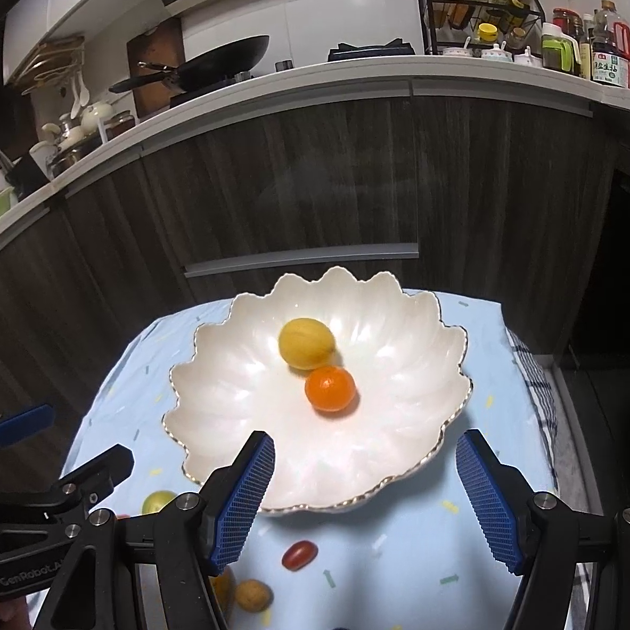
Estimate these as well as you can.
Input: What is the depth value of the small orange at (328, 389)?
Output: 29.0 cm
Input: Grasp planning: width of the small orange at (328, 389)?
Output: 4.6 cm
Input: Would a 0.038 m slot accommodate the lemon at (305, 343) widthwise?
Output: no
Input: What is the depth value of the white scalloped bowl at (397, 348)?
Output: 35.0 cm
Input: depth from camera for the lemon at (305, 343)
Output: 32.1 cm
